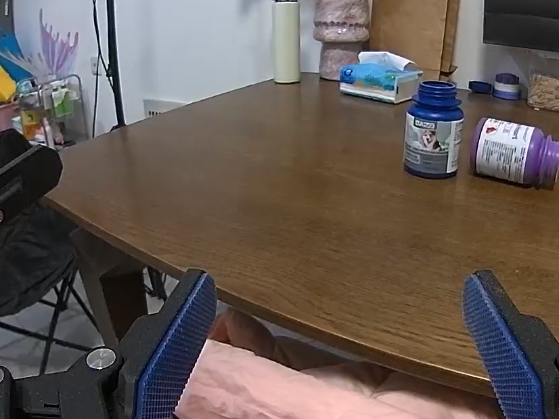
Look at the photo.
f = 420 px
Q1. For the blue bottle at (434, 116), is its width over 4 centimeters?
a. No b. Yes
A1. b. Yes

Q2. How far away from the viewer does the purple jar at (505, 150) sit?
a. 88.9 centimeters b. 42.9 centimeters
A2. b. 42.9 centimeters

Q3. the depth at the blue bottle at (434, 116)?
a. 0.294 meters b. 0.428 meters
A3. b. 0.428 meters

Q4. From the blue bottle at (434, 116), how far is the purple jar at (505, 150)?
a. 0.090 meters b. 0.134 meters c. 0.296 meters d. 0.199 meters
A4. a. 0.090 meters

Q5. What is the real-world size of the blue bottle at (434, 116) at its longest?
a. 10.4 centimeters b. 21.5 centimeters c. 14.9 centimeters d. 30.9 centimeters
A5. a. 10.4 centimeters

